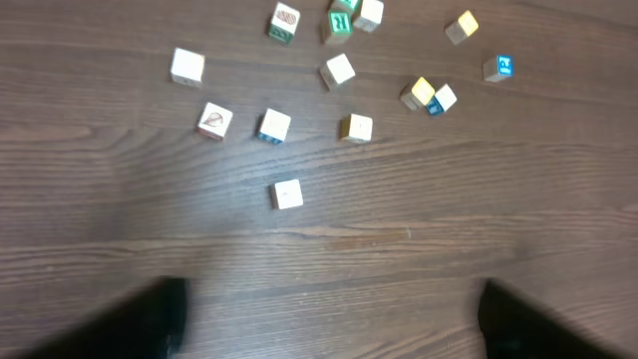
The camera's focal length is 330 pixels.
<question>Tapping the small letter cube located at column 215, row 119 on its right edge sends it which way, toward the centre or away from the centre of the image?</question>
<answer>away from the centre</answer>
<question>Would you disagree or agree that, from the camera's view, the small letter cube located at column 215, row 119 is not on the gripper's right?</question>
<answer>agree</answer>
